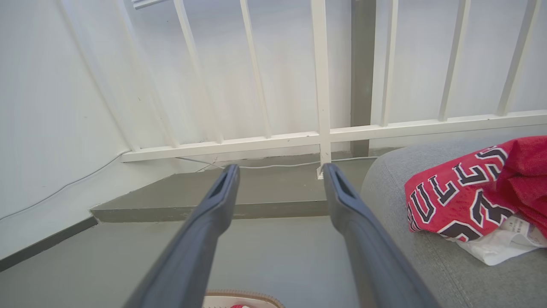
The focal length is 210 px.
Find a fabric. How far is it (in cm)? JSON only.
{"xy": [487, 185], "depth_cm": 21.6}
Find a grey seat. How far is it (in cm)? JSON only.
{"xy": [468, 283], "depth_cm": 21.3}
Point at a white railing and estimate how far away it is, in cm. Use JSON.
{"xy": [445, 124], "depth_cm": 67.5}
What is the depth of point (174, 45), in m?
0.89
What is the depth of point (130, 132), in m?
0.86
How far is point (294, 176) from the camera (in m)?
0.87
